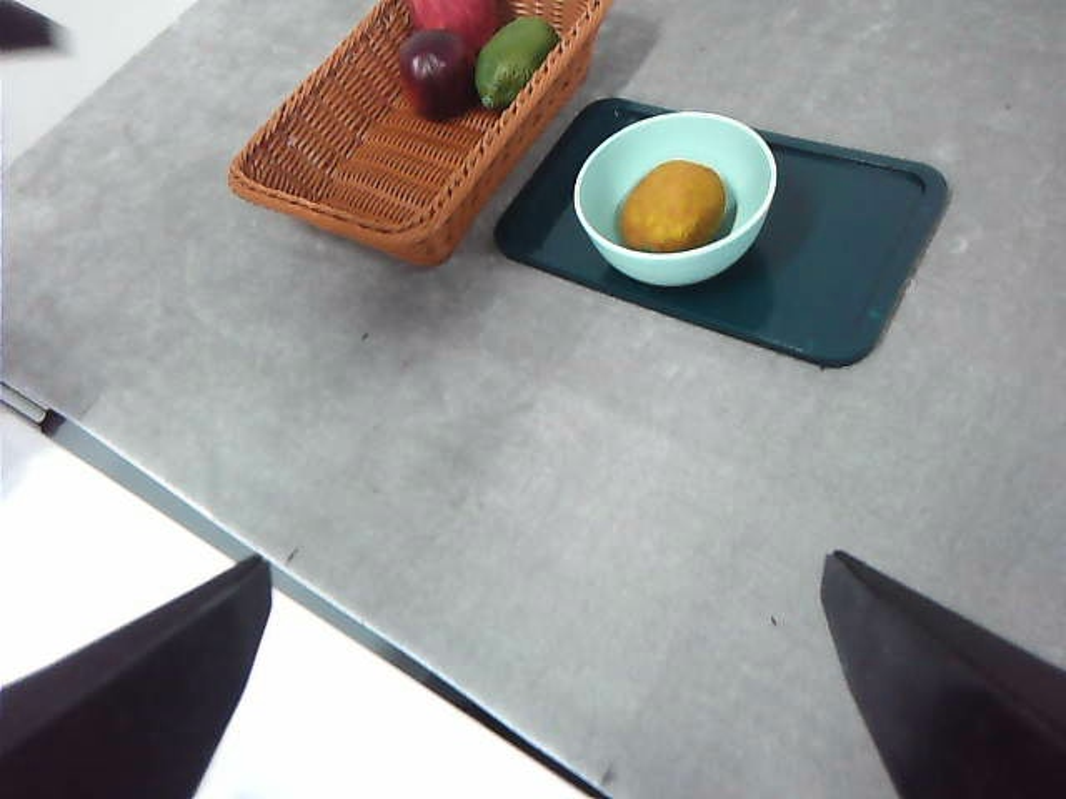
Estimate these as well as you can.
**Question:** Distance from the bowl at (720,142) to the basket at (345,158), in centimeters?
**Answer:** 30.1 centimeters or so.

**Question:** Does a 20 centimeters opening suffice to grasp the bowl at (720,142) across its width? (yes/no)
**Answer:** Yes.

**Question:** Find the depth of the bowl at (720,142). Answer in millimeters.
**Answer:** 475 millimeters.

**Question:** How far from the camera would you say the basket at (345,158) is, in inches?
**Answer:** I'd say 23.8 inches.

